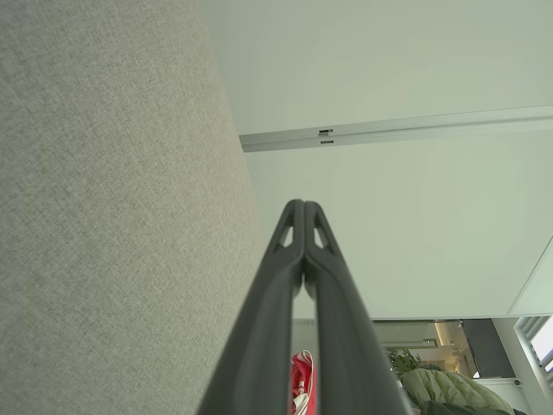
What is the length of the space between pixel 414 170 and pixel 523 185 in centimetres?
32.4

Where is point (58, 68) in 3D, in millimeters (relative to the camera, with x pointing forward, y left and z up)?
(147, 110, 70)

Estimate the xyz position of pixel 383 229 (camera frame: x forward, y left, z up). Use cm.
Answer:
(97.3, -36.2, -7.3)

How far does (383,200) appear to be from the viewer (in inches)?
35.12

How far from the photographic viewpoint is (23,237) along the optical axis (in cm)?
13.4

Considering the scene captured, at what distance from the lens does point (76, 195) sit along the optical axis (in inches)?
6.23

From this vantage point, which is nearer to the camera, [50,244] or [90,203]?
[50,244]

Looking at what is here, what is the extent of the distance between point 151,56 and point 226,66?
1.608 ft

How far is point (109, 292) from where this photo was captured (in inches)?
7.03

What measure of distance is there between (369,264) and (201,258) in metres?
0.938

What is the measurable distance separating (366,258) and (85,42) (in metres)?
1.060

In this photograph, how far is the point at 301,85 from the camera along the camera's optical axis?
0.676m

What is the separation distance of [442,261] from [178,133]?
1.107 m

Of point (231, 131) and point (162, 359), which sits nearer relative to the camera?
point (162, 359)

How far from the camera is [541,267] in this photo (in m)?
1.012

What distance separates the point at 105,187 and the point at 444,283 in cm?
129.0

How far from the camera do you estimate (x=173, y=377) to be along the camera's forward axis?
0.236 m

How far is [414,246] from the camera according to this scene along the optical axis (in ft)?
3.345

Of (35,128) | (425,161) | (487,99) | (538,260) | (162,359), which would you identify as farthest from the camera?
(538,260)

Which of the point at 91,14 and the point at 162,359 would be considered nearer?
the point at 91,14

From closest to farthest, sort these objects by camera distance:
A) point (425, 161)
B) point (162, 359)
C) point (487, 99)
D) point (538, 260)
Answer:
point (162, 359), point (487, 99), point (425, 161), point (538, 260)

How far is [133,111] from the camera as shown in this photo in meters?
0.199

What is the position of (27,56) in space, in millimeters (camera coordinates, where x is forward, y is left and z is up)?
(133, 114, 69)
